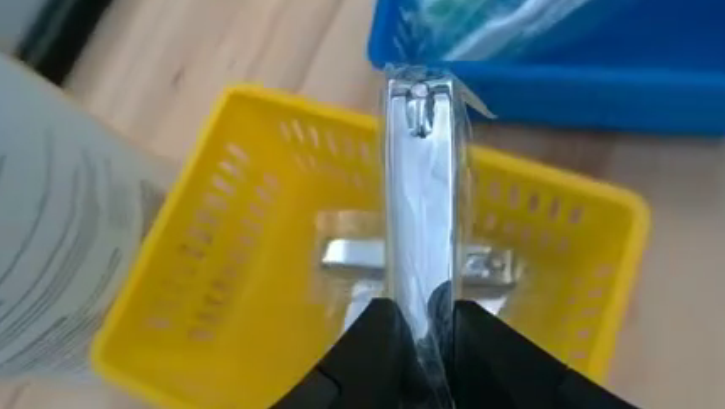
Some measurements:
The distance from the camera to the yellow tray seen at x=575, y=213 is 0.180 metres.
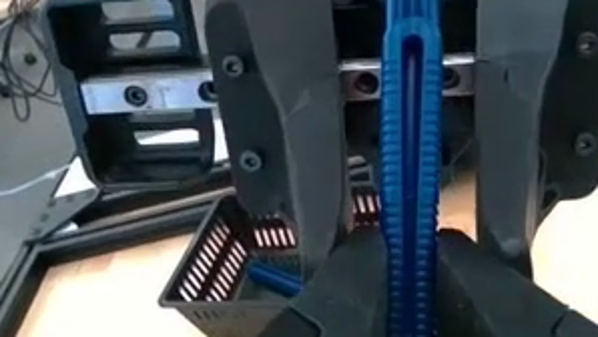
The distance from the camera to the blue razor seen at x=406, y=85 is 0.105 metres.
